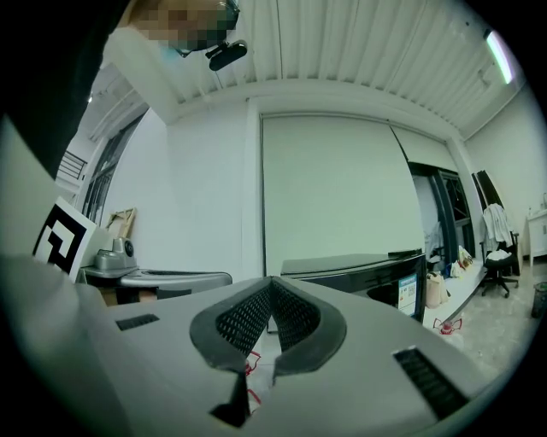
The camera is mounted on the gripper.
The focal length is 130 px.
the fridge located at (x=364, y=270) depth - 23 cm.
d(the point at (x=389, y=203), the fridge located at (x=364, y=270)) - 127 cm.
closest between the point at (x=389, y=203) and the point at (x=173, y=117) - The point at (x=389, y=203).
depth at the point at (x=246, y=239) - 86 cm.
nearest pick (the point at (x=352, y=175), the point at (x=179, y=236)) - The point at (x=179, y=236).
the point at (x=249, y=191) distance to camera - 95 cm.
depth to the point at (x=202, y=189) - 101 cm.
